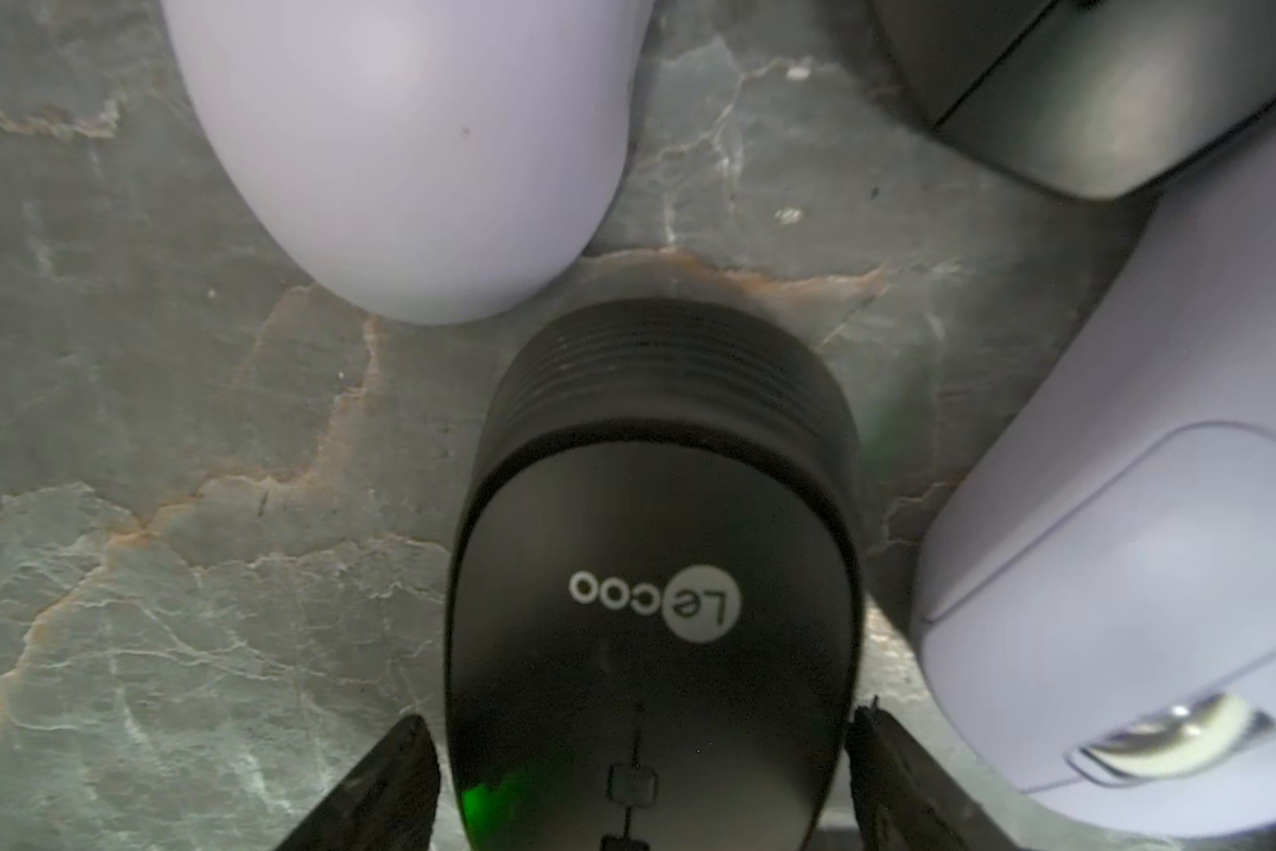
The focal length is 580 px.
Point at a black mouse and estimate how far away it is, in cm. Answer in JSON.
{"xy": [650, 562], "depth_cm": 7.0}
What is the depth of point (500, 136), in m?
0.07
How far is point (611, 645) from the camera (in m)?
0.07
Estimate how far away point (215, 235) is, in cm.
9.6
